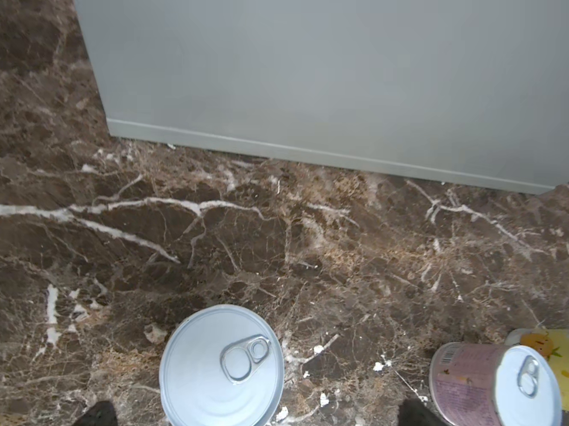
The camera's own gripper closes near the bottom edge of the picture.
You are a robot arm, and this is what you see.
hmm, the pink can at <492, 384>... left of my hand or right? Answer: right
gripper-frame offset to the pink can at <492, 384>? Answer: 18.9 centimetres right, 10.0 centimetres down, 9.6 centimetres forward
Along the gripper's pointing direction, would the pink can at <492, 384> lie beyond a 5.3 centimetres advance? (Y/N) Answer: Y
